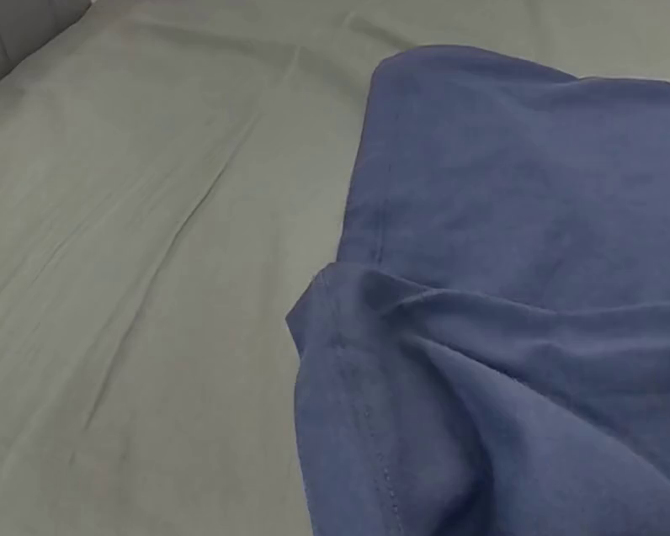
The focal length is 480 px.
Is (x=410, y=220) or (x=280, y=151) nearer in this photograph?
(x=410, y=220)

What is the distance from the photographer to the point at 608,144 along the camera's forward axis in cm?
24.7

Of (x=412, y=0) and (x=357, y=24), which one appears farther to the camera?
(x=412, y=0)

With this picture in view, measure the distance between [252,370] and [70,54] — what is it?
62.3 centimetres

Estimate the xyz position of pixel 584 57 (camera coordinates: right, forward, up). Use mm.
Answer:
(198, 345, 186)

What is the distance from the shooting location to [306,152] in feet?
0.885

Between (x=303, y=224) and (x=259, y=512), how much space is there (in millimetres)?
133

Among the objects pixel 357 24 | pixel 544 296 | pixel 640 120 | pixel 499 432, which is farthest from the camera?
pixel 357 24

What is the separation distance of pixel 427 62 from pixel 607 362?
247 millimetres

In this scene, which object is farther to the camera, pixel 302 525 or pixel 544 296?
pixel 544 296

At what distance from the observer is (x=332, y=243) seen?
215mm

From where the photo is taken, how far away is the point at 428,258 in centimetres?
20.0

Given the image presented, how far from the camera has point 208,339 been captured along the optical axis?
0.188 meters

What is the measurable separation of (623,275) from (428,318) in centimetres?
8.9

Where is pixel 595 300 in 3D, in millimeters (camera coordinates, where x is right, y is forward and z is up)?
(102, 170, -9)

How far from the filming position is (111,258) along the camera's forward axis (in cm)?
23.5

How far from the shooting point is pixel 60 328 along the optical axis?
20.8 centimetres

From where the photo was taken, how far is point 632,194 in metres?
0.215

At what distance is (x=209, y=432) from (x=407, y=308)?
0.279 ft

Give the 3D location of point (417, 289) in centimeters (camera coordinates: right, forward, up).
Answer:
(3.2, 18.3, -0.8)

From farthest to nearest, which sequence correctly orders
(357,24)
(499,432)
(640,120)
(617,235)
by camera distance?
(357,24) → (640,120) → (617,235) → (499,432)

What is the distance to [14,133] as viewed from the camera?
410 millimetres

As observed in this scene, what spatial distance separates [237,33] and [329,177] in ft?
0.956
